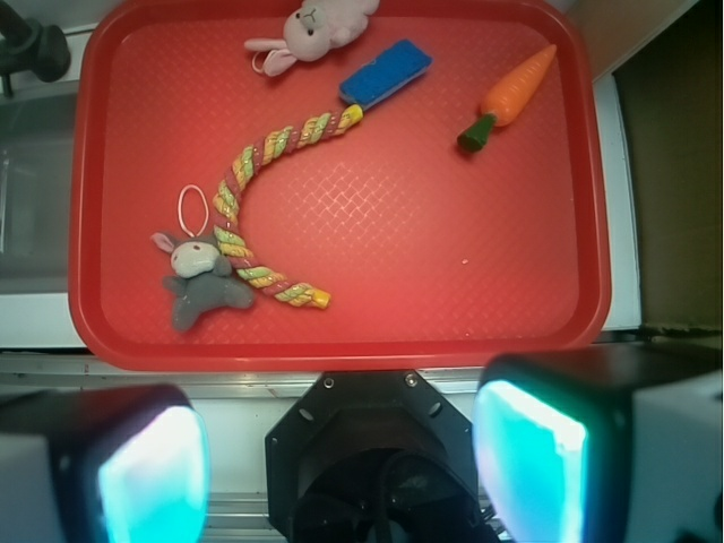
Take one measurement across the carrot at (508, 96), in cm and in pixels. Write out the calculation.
Real size ≈ 2.9 cm
Edges: (494, 85), (523, 108)
Size in the image = √((523 - 494)² + (108 - 85)²) = 37 px
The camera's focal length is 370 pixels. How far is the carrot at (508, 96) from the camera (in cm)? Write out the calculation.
Distance from the camera = focal length · real size / size in the image = 370 · 2.9 / 37 = 29.0 cm
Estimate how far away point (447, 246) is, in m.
0.294
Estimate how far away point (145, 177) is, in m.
0.293
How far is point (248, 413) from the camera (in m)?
0.285
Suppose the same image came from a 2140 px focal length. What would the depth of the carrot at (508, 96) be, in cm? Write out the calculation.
Distance from the camera = focal length · real size / size in the image = 2140 · 2.9 / 37 = 167.7 cm
